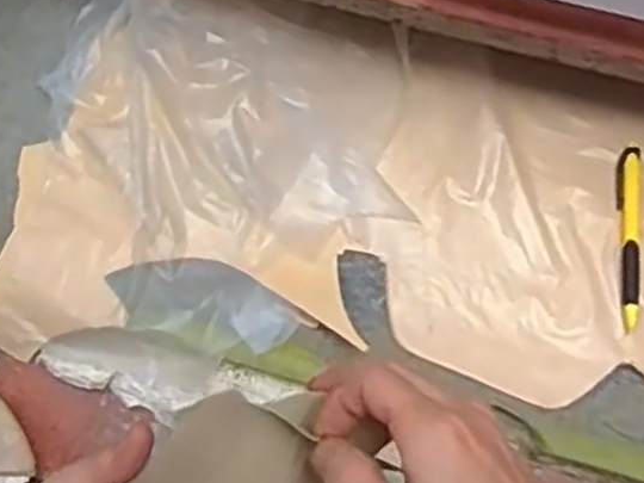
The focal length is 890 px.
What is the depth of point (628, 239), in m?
0.594
